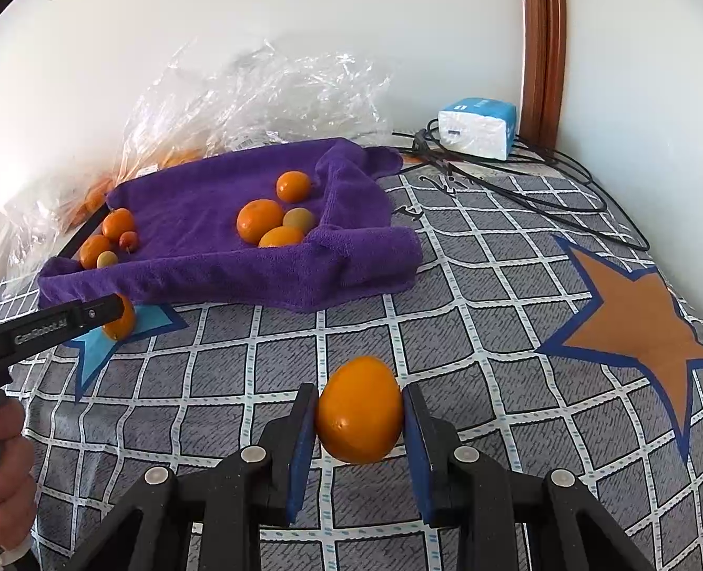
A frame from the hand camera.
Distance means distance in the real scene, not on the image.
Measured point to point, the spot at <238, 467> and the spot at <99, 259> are 12in apart.
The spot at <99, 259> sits 10in from the camera.
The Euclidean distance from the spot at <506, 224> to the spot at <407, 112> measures 13in.
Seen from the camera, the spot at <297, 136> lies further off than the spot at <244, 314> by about 7in.
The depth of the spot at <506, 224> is 10in.
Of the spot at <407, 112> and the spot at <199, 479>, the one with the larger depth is the spot at <407, 112>.
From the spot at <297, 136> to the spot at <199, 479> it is 16in.
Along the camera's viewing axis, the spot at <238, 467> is 3in out.
